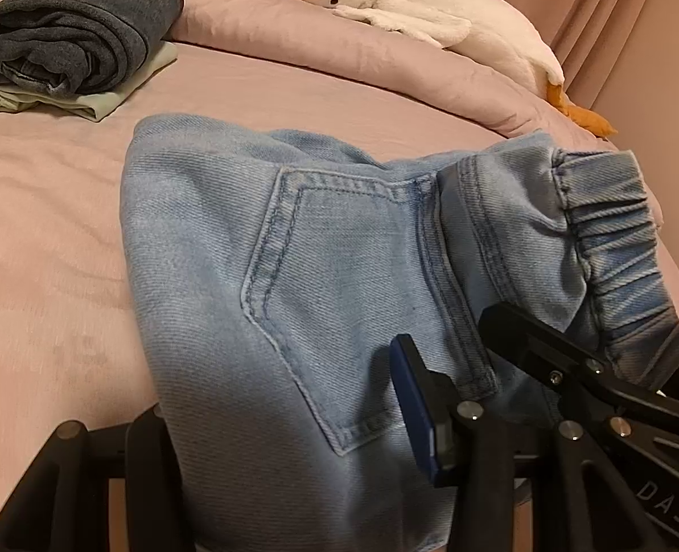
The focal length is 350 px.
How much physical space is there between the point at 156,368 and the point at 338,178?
0.092 metres

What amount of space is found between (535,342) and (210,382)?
0.107 meters

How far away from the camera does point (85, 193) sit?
0.177m

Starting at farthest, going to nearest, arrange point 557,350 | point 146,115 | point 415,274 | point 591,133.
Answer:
point 591,133 → point 146,115 → point 415,274 → point 557,350

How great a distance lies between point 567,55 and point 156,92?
1.474 metres

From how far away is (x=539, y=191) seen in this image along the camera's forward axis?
0.409ft

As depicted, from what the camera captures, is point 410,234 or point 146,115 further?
point 146,115

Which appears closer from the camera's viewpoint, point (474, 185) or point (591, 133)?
point (474, 185)

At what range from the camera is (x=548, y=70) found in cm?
55.8

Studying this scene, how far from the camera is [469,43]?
52.4 cm

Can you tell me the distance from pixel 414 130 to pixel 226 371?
1.246 feet

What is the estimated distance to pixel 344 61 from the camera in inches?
15.75

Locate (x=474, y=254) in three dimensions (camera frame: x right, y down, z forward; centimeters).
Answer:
(5.4, -0.8, 13.4)

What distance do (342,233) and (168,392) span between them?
0.079 m

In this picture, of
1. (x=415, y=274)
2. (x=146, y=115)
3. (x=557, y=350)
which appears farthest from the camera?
(x=146, y=115)

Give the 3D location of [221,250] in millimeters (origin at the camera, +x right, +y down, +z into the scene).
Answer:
(-37, -8, 106)

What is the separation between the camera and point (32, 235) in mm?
146

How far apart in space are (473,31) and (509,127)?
0.709ft

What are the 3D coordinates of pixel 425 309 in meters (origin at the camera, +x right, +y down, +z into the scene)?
(0.034, 0.013, 0.137)

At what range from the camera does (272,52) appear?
0.378 meters

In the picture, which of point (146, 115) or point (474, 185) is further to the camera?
point (146, 115)

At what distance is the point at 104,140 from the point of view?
0.690 feet

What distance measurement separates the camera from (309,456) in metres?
0.087
